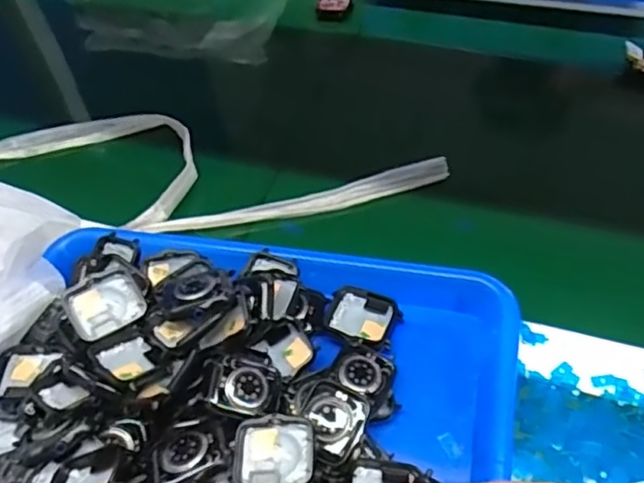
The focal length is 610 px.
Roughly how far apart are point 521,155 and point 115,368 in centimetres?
89.7

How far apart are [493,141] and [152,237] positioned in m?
0.789

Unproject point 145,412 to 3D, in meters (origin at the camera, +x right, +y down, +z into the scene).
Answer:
(-0.103, 0.100, 0.360)

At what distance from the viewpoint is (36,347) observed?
0.405 meters

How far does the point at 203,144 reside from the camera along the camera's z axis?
8.107ft

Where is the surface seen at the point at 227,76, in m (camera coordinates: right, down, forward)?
(-0.361, -0.628, 2.385)

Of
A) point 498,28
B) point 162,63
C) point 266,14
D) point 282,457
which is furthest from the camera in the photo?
point 162,63

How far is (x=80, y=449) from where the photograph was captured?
349 millimetres

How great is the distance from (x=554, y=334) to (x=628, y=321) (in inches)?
6.61

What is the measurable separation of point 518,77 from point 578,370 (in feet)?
2.511

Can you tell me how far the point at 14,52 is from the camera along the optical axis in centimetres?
91.5

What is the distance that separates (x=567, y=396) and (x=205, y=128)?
7.247 ft

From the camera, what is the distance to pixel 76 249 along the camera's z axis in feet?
1.512

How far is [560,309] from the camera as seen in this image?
545mm

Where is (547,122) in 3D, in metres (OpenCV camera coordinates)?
(0.391, -0.206, 1.052)

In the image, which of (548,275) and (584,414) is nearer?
(584,414)

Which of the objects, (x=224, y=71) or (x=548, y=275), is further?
(x=224, y=71)

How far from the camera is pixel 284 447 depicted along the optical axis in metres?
0.332

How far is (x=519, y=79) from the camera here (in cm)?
103.2

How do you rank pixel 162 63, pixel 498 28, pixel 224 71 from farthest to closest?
pixel 224 71, pixel 162 63, pixel 498 28

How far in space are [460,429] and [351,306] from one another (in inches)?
4.11

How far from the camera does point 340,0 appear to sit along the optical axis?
0.655 meters

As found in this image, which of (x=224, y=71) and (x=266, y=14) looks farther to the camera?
(x=224, y=71)
